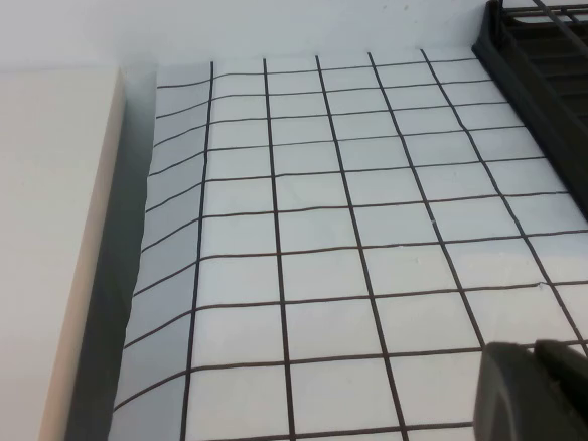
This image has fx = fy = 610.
The distance from the gridded table seen at 319,234 to the pale raised block seen at 29,264 is 190 mm.
Measured from the camera, the spot at 302,165 sits behind the pale raised block seen at 29,264 by 71 mm.
Of the spot at 267,381 and the spot at 269,191, the one farther from the camera is the spot at 269,191.
Between the spot at 456,417 and the gridded table seen at 319,234, the lens is nearest to the spot at 456,417.
Between the spot at 296,385 and the spot at 471,266, the one that lies farther from the camera is the spot at 471,266.
A straight line from the spot at 302,165 to the spot at 269,191 would be 41 mm long.
Straight-line distance, the spot at 456,417 to the spot at 296,385: 82 mm.
Relative to the camera, the spot at 11,372 sits at a depth of 334 mm.
